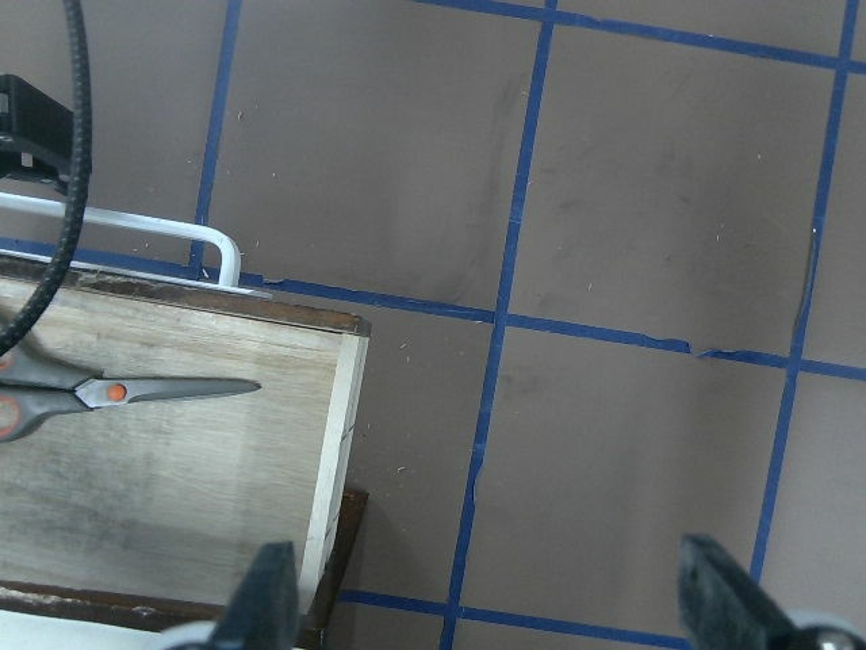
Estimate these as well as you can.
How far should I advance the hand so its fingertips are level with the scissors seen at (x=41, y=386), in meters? ~0.205 meters.
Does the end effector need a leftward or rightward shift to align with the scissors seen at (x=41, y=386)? Left.
